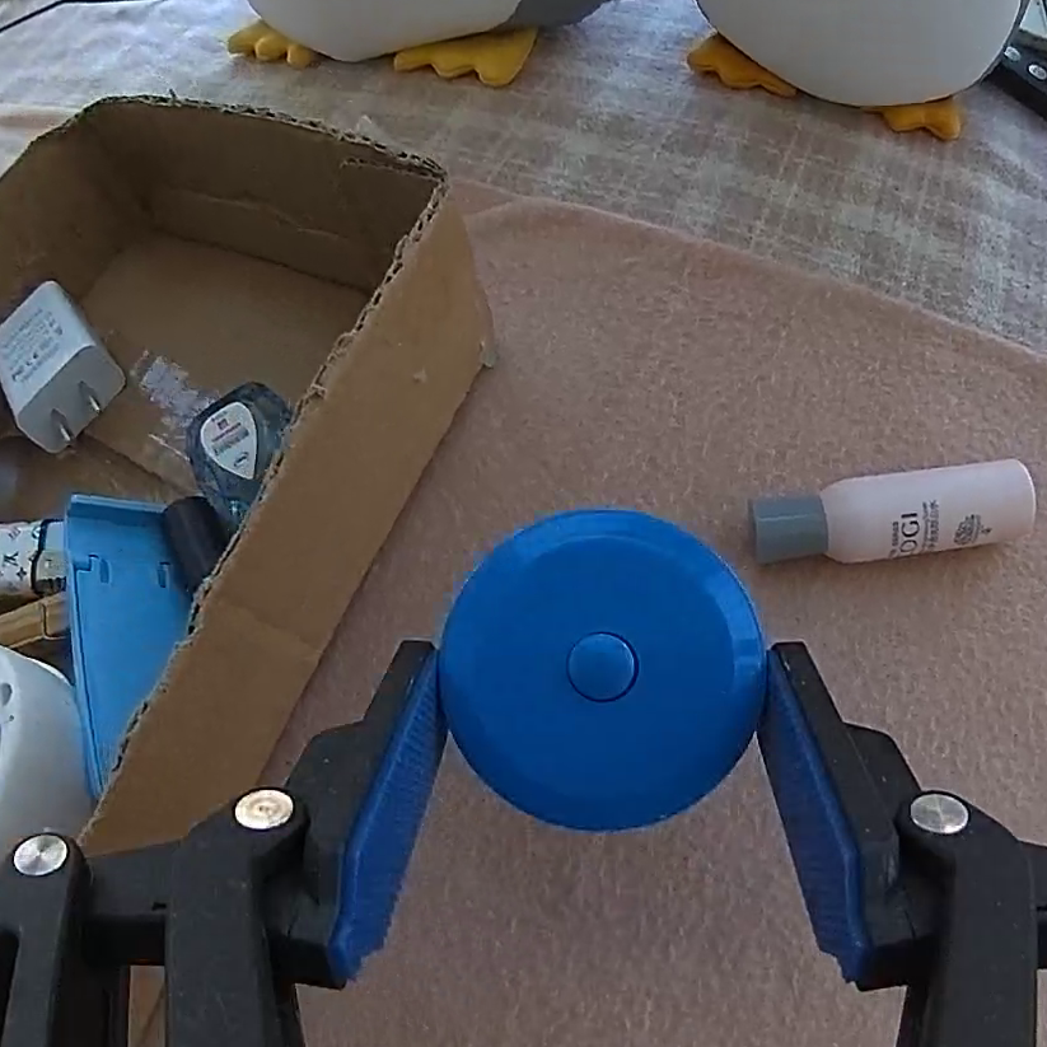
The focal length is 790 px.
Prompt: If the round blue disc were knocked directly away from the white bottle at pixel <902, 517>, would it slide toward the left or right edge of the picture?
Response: left

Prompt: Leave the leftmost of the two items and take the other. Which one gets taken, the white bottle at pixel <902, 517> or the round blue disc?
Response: the white bottle

